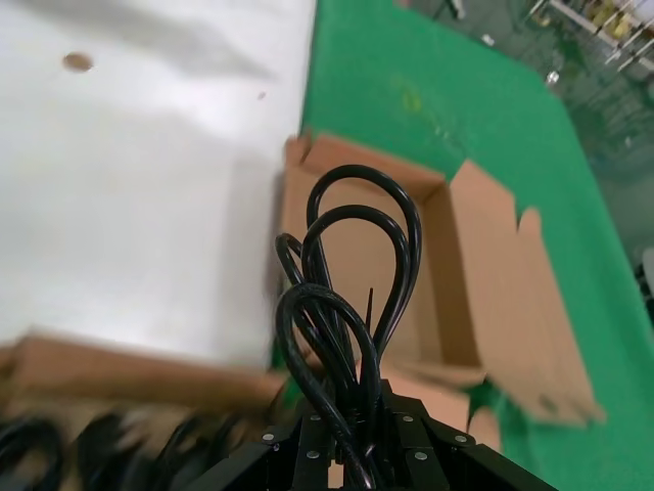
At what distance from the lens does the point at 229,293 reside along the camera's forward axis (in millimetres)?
374

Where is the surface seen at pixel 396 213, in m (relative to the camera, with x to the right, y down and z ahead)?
(0.085, -0.044, 0.504)

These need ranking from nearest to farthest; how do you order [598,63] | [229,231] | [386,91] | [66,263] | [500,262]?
[66,263] → [229,231] → [500,262] → [386,91] → [598,63]

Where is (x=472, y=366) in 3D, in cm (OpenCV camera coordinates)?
(14.0, 11.6, 39.1)

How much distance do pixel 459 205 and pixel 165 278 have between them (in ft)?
1.13

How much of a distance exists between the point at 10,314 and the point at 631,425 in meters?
0.67

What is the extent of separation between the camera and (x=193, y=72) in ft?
1.60

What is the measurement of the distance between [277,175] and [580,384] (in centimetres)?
45.2

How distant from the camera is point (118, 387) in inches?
11.01

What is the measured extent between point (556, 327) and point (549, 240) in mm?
158

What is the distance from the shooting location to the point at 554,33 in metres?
3.73

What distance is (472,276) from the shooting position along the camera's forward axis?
44.2 cm

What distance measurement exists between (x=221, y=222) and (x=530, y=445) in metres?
0.40

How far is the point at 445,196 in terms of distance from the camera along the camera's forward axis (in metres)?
0.49

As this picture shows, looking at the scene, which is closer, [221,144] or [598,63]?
[221,144]

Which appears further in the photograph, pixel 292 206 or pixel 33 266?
pixel 292 206

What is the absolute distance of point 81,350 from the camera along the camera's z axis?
10.03 inches

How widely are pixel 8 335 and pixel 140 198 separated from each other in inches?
6.06

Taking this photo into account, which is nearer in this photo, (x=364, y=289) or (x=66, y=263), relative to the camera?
(x=66, y=263)

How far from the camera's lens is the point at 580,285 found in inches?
23.55

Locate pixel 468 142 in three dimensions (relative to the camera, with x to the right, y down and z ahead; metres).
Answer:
(0.230, -0.174, 0.658)

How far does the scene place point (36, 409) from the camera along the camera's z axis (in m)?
0.27

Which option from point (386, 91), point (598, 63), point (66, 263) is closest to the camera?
point (66, 263)
